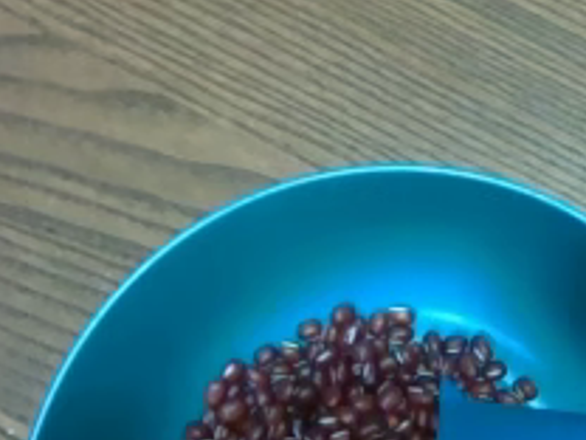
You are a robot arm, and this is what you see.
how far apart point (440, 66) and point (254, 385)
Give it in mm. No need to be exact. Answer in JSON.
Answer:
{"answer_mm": 139}
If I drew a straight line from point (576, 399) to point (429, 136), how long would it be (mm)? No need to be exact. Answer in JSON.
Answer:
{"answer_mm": 113}
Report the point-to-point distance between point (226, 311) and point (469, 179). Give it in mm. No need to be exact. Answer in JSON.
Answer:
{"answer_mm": 78}
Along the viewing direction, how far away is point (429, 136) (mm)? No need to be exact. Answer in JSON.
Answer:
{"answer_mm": 323}
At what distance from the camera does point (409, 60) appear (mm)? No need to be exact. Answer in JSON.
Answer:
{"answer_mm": 332}
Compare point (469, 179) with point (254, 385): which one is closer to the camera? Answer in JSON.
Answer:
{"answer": "point (469, 179)"}
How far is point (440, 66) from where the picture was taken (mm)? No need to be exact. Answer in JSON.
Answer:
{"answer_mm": 330}
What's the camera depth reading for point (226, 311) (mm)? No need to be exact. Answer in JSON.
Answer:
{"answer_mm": 250}
